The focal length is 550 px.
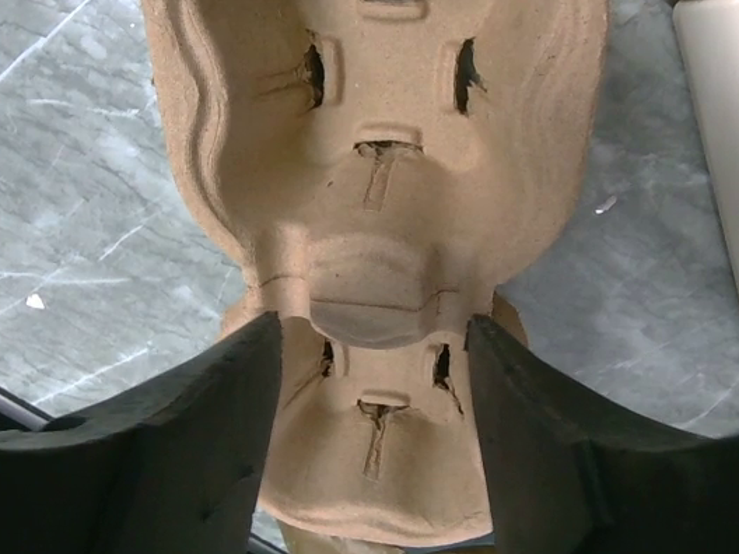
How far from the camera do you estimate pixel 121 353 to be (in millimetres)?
281

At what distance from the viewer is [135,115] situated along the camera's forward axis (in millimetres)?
214

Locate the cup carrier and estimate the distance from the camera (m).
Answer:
[370, 93], 0.166 m

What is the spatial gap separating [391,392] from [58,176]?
166 millimetres

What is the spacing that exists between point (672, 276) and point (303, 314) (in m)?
0.144

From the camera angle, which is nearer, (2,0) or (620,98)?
(620,98)

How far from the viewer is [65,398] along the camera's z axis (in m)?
0.306

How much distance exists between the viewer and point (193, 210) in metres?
0.151

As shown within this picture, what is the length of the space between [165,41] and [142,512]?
10.4 centimetres

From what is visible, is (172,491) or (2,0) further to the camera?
(2,0)

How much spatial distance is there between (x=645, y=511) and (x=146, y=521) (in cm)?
5.9

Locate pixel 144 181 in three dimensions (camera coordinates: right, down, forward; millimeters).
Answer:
(-92, -40, 228)

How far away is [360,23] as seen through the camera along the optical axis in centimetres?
15.6

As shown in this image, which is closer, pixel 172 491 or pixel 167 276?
pixel 172 491

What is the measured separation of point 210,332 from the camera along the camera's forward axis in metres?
0.264

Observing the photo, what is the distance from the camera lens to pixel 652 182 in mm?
192

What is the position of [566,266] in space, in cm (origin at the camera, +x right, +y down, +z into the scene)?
(7.8, -0.4, 21.4)

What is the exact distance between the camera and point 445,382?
21.9cm
